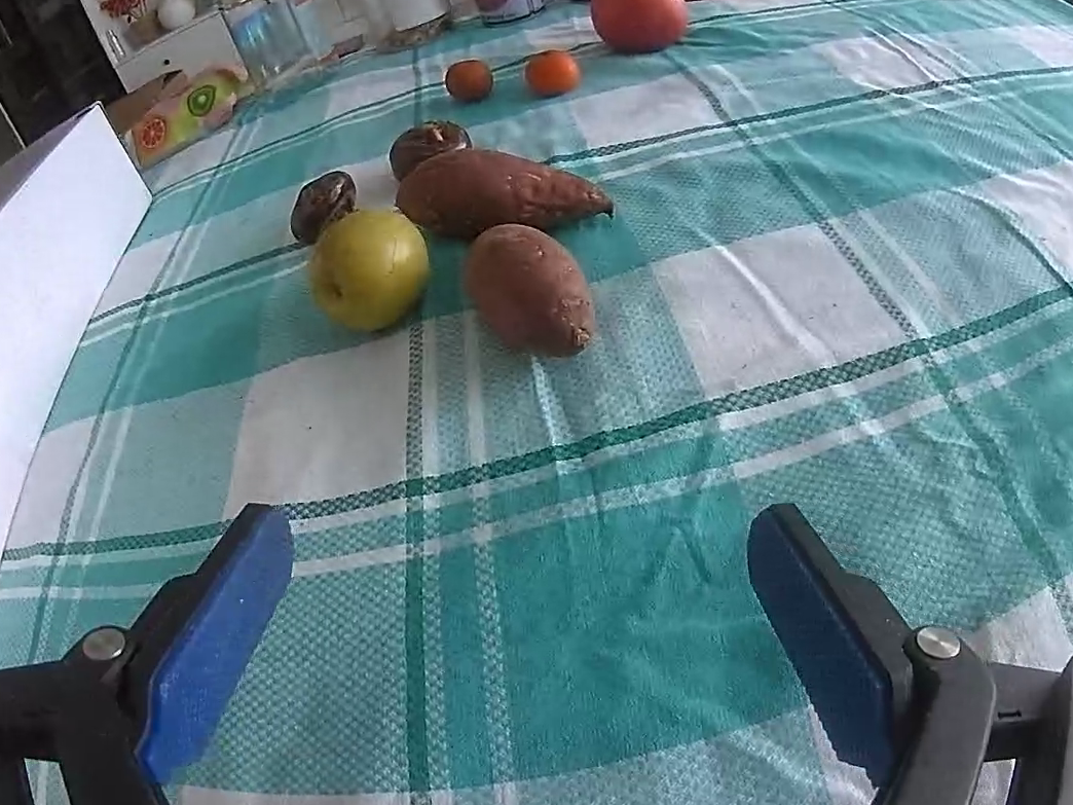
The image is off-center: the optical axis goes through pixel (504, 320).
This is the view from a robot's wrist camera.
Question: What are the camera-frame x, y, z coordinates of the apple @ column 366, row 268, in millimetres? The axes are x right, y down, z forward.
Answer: (-58, -27, 239)

